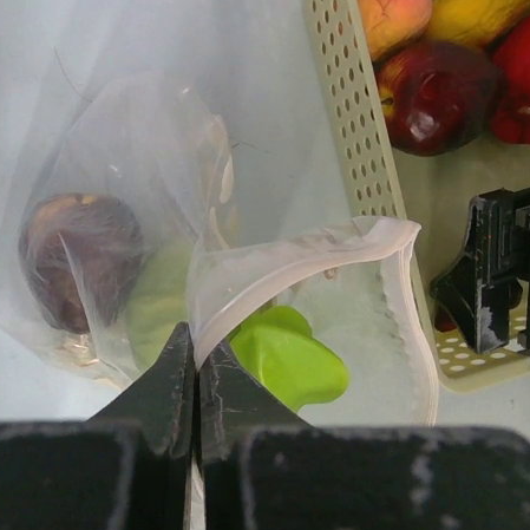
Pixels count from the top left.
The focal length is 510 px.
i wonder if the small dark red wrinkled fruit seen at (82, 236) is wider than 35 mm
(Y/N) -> Y
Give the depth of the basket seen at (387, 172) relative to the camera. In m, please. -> ~0.300 m
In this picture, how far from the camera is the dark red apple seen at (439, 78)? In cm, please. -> ~31.3 cm
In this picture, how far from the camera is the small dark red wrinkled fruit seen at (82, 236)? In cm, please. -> ~31.8 cm
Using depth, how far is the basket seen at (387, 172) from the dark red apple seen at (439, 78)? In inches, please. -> ~2.9 in
